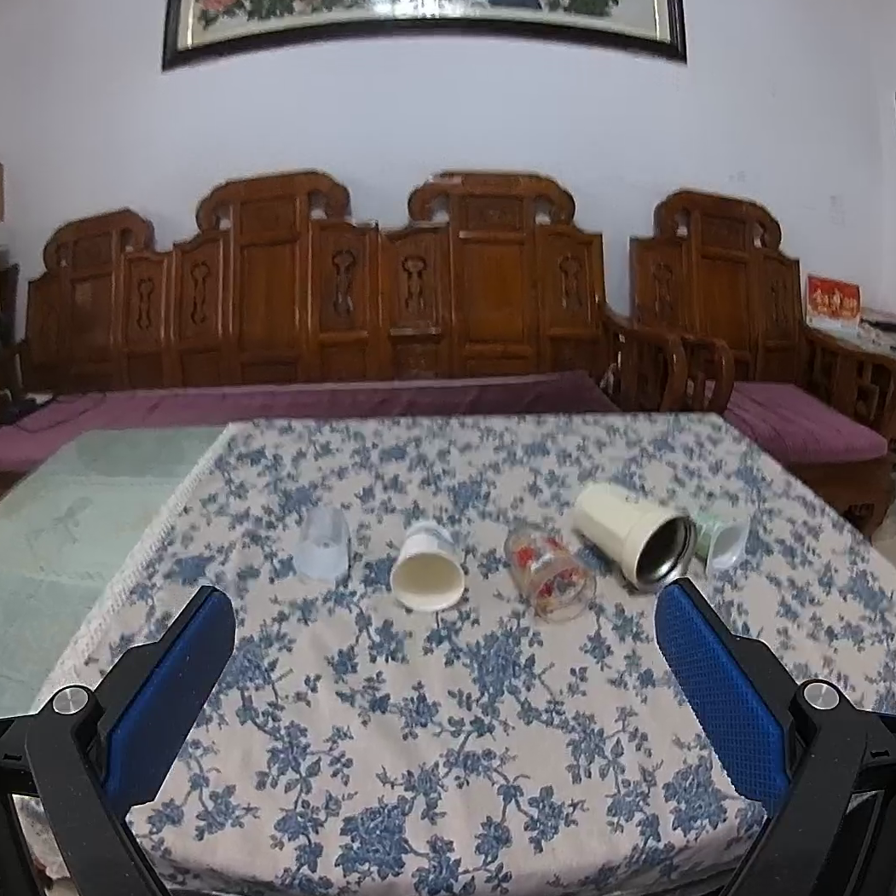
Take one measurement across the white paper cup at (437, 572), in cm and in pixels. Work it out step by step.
True size ≈ 7.0 cm
Opposite edges: (398, 557), (465, 583)
Apparent size = √((465 − 398)² + (583 − 557)²) = 72 px
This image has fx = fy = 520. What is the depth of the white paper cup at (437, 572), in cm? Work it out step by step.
Depth = focal length × true size ÷ apparent size = 520 × 7.0 ÷ 72 = 50.6 cm
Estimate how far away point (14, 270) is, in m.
1.51
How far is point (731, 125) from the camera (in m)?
1.42
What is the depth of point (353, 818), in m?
0.29
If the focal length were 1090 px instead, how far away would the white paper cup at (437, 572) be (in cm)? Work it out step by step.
Depth = focal length × true size ÷ apparent size = 1090 × 7.0 ÷ 72 = 106.0 cm
